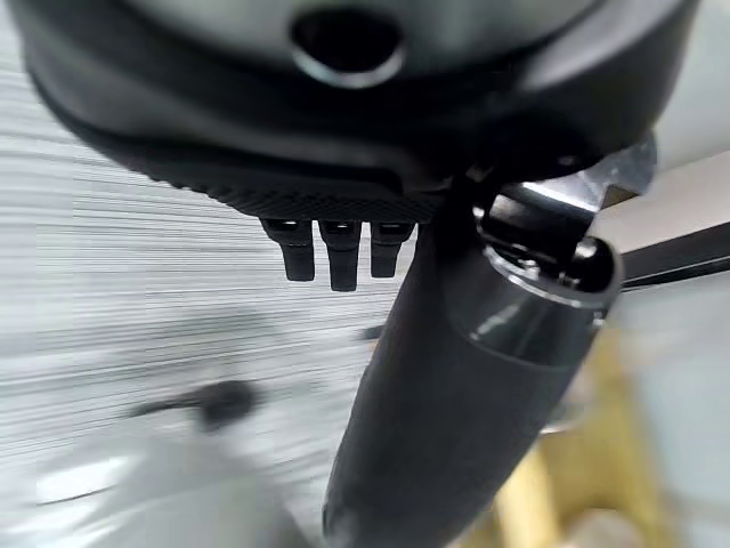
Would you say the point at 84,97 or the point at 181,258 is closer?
the point at 84,97

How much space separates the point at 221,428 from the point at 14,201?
16.93 inches

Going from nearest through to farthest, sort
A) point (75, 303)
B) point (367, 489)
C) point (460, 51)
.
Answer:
point (460, 51) → point (367, 489) → point (75, 303)

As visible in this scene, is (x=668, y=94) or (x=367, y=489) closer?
(x=668, y=94)

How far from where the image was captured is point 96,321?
49.3 centimetres

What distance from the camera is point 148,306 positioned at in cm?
52.5

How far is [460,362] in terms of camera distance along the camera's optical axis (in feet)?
0.207

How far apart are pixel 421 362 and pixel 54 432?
2.001ft

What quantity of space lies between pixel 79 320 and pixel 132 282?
8.2cm

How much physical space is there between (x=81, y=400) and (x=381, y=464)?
0.577m

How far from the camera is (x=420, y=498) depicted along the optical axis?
0.264 feet

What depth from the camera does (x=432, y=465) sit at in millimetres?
75

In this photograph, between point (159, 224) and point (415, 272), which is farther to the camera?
point (159, 224)

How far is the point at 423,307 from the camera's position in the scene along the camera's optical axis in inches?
2.63

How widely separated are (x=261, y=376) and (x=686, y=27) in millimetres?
618

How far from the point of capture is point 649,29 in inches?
1.53

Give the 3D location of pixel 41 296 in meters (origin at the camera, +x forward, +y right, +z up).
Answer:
(0.469, -0.464, -0.011)

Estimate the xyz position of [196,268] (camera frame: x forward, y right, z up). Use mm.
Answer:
(562, -300, 31)

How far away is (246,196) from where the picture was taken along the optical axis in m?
0.067

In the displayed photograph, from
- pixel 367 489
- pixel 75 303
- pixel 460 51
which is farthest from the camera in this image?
pixel 75 303

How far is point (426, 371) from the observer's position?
67 millimetres

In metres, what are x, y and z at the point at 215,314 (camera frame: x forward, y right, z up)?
(0.564, -0.272, -0.043)
